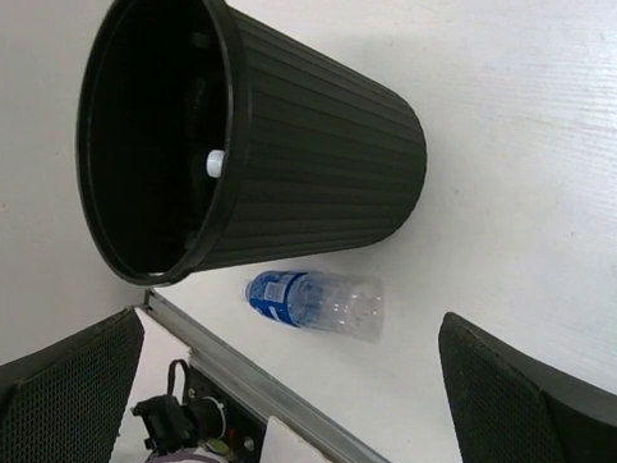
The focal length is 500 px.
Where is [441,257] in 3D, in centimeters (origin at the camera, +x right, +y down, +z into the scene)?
(13.5, 2.7, 50.6)

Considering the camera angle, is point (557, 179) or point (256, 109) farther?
point (557, 179)

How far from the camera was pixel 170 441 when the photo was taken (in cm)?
64.3

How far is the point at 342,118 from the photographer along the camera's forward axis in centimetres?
40.2

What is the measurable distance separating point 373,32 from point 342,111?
0.211m

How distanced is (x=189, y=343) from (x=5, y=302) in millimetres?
299

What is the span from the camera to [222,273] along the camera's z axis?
761mm

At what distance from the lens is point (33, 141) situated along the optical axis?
0.763 m

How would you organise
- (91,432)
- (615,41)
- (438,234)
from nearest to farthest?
1. (91,432)
2. (615,41)
3. (438,234)

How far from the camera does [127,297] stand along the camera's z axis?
3.122ft

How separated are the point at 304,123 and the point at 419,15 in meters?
0.248

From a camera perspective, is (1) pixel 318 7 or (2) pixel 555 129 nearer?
(2) pixel 555 129

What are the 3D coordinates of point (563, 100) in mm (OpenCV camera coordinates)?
(217, -111, 428)

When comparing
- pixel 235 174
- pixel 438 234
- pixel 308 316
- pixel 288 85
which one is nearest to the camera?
pixel 235 174

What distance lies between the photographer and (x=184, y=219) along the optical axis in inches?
20.19

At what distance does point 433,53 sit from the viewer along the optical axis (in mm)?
515

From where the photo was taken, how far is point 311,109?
14.61 inches

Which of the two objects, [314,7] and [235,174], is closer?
[235,174]

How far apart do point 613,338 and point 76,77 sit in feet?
2.588

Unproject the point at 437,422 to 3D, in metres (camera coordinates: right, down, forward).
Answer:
(0.134, 0.198, 0.505)

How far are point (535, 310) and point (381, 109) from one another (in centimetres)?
22.7

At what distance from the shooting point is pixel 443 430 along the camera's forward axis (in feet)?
1.642

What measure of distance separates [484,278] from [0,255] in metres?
0.709
